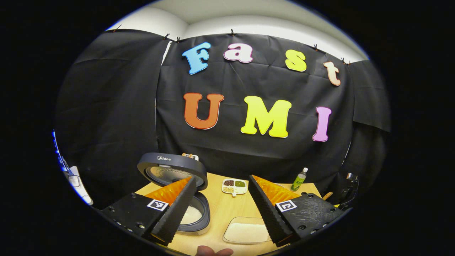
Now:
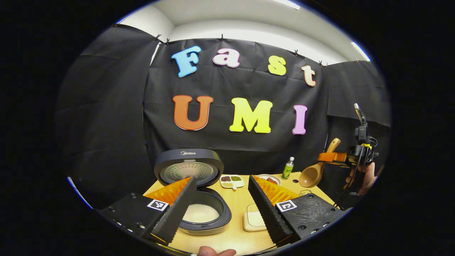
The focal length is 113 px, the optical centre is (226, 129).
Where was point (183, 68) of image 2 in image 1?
[194, 65]
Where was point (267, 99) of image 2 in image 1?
[286, 98]
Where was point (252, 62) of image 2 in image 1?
[267, 56]
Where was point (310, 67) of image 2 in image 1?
[333, 63]
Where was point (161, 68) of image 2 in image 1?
[173, 66]
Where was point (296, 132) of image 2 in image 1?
[317, 139]
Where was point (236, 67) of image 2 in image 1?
[249, 62]
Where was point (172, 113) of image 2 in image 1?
[183, 111]
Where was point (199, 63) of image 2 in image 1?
[210, 60]
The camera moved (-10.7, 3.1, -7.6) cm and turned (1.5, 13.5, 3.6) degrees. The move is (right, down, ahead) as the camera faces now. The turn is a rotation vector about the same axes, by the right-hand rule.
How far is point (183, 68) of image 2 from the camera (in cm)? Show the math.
Match in image 1: (194, 65)
Lens distortion: too large to triangulate
Depth by eye ≈ 74.9 cm
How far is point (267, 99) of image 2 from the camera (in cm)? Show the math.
Match in image 1: (286, 98)
Lens distortion: too large to triangulate
Depth by eye ≈ 82.9 cm
